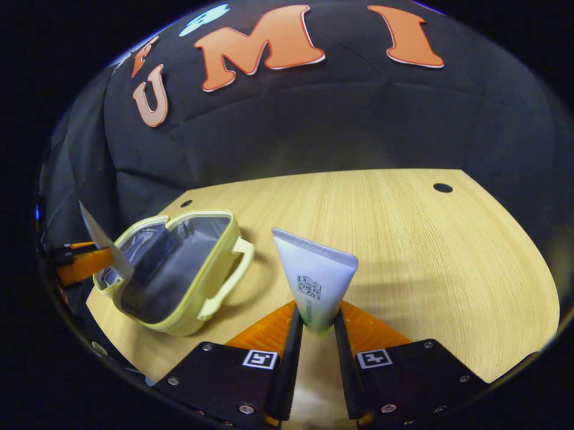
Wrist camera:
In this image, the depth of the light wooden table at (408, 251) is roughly 10.0 inches.
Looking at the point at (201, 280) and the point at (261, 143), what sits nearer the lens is the point at (201, 280).
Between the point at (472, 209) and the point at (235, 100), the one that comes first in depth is the point at (472, 209).
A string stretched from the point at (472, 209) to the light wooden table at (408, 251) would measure 8.9 inches.
